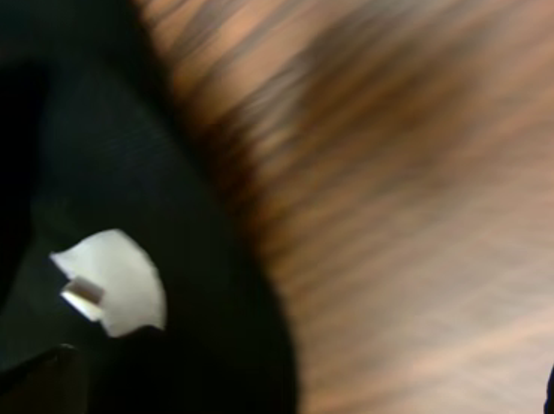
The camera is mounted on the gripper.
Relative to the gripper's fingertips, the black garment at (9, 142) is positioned three inches left, one inch up and two inches forward.
